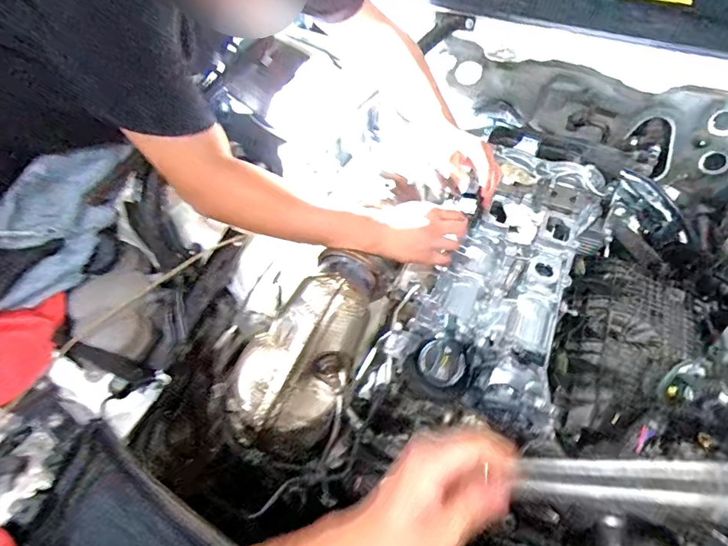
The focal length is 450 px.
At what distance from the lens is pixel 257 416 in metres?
0.606

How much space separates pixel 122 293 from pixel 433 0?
89.3 centimetres

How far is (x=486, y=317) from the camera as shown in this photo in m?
0.667

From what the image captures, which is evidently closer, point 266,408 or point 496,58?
point 266,408

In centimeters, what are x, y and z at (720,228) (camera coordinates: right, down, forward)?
(67.3, -8.5, 85.6)

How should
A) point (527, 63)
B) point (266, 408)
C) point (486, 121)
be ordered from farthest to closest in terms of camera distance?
point (486, 121) → point (527, 63) → point (266, 408)

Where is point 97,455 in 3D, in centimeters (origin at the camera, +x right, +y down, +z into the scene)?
(-33.0, 22.7, 55.3)

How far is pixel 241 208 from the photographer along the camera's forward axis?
0.782m

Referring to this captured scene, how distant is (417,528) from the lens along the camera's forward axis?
0.931 ft

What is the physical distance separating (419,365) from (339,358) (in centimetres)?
14.7

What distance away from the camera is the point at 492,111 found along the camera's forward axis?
0.982 metres

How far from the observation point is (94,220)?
759 mm

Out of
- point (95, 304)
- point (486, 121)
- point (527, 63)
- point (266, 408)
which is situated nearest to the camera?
point (266, 408)

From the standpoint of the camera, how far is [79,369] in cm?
62.8

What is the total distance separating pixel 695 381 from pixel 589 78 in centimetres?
59.7

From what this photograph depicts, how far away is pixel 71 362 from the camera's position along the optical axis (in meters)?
0.628

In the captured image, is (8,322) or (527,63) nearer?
(8,322)

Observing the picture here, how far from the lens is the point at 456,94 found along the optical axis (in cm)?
99.9

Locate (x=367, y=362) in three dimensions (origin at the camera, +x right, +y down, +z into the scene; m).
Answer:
(0.006, 0.157, 0.781)

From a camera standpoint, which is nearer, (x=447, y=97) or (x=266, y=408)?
(x=266, y=408)

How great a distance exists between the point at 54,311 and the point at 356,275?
1.514 feet

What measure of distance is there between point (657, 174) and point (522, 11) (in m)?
0.475

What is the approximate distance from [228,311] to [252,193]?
8.47 inches
